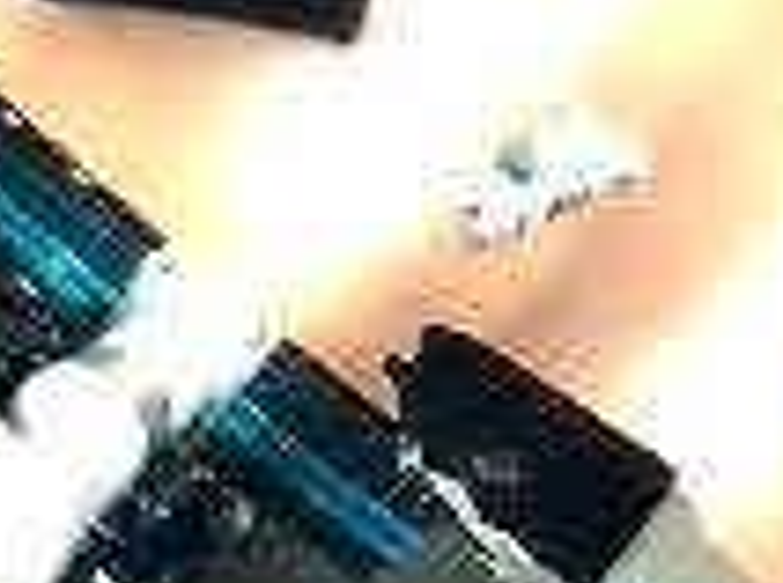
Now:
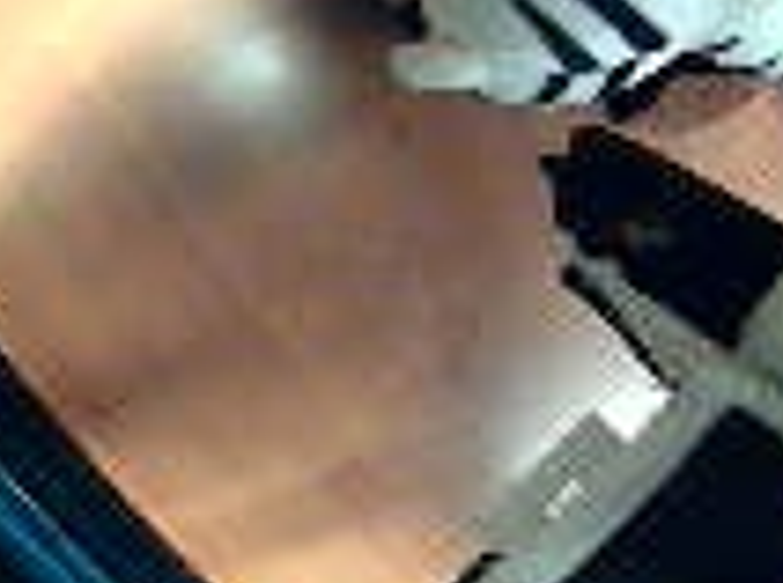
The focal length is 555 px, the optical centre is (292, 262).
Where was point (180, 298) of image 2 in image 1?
[426, 328]
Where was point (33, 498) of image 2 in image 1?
[350, 479]
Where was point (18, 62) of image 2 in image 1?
[337, 253]
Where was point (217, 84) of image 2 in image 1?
[424, 245]
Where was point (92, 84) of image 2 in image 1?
[373, 255]
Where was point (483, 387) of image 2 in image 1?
[552, 328]
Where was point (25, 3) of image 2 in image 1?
[336, 230]
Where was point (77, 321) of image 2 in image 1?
[382, 352]
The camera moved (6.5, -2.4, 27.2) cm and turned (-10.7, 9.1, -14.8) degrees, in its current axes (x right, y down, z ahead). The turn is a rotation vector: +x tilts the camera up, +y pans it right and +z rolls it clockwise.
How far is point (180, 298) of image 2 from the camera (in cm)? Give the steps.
Same point in image 1: (426, 328)
Lens distortion: small
Without the rotation = (426, 328) rotated by (10.7, -9.1, 14.8) degrees = (328, 244)
Parallax in x = 328 - 180 = 148 px
Pixels from centre = 328 - 292 = 36 px
Depth = (focal length * move right - pixels from centre * move ahead) / parallax = (555 * 6.5 - 36 * 27.2) / 148 = (3607.5 - 979.2) / 148 = 2628.3 / 148 = 17.8 cm
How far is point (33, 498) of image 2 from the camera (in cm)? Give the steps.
Same point in image 1: (350, 479)
Lens distortion: too large to triangulate
Estimated depth: about 27.3 cm
